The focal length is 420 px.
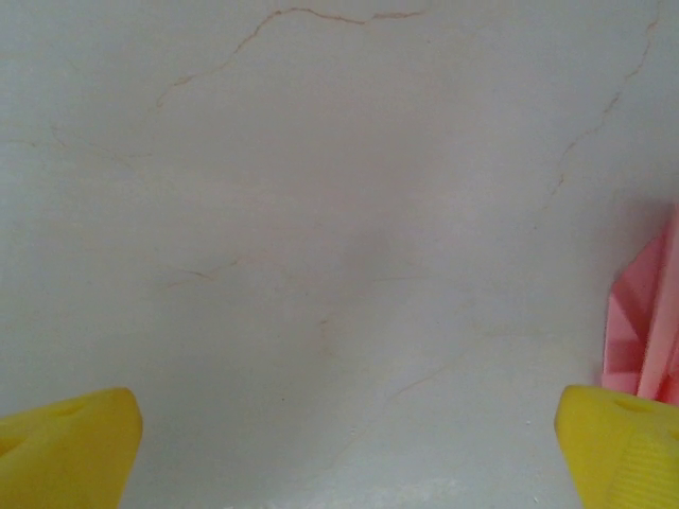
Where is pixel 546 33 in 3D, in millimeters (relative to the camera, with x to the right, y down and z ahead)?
(109, -116, 217)

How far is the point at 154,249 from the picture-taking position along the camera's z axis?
0.498 ft

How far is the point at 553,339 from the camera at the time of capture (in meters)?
0.205

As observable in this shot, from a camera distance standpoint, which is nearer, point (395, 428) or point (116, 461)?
point (116, 461)

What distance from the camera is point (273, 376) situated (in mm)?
162

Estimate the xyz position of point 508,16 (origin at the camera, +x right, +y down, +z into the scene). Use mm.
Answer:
(86, -121, 210)

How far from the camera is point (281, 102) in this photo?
0.559 ft

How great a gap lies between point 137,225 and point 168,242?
1.2 cm

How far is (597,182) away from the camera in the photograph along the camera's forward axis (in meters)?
0.221

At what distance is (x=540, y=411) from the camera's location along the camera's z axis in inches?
7.86

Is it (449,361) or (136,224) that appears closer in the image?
(136,224)

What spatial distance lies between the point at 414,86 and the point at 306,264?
9.6 centimetres

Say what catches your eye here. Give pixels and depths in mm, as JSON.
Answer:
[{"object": "pink paper", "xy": [643, 318], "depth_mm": 224}]

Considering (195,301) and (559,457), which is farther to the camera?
(559,457)

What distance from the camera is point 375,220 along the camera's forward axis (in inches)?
7.08

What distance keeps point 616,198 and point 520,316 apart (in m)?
0.091

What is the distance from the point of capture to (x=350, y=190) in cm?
17.7

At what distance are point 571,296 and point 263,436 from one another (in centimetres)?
16.3
